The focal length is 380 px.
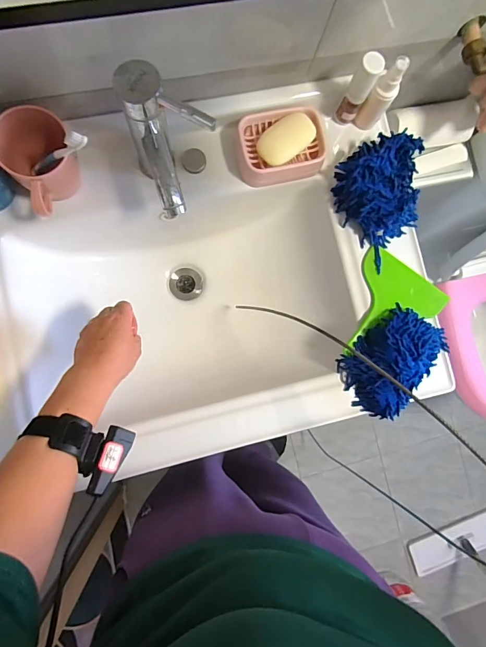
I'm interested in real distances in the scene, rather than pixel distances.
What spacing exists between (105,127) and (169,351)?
35.5cm

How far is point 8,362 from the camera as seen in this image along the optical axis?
0.507 meters

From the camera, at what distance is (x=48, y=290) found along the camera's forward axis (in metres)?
0.579

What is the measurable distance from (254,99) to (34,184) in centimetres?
31.9

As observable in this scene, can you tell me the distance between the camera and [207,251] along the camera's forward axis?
0.675 m

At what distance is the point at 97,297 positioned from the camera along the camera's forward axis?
0.633 metres

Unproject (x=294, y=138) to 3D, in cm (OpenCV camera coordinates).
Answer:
(7.2, -25.8, 52.8)

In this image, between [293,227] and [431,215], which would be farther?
[431,215]

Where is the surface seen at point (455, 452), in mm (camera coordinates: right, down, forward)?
(765, 467, 1369)

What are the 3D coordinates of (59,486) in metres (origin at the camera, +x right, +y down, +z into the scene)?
(-0.168, 0.150, 0.349)

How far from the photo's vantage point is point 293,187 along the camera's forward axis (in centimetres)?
60.4

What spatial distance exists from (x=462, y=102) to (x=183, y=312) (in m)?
0.615

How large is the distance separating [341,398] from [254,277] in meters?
0.258

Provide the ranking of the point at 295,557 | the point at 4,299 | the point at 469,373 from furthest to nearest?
1. the point at 469,373
2. the point at 4,299
3. the point at 295,557

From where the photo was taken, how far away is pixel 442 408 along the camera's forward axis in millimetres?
1360

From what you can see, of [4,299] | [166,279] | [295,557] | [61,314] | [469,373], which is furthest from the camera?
[469,373]

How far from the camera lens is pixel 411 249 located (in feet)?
1.859

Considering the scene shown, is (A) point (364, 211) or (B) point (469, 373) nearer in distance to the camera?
(A) point (364, 211)

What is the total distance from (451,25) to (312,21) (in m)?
0.184

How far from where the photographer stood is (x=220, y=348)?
0.673 meters

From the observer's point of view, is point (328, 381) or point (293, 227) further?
point (293, 227)

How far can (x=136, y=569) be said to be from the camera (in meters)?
0.365

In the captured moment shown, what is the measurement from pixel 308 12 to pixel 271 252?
336mm
